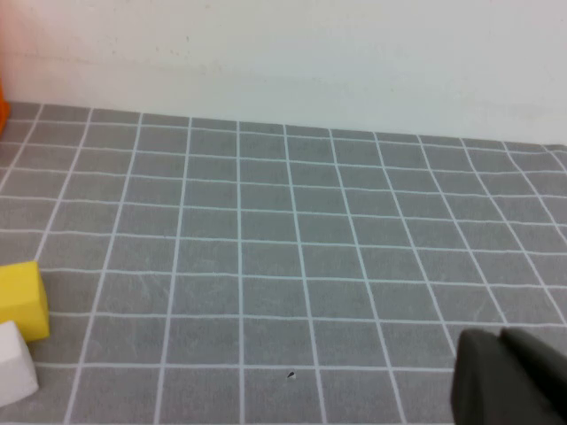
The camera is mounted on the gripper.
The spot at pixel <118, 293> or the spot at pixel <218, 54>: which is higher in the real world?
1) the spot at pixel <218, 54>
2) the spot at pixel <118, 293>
1
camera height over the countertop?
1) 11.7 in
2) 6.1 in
1
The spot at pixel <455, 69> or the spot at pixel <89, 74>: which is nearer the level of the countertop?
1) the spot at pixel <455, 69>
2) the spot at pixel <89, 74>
2
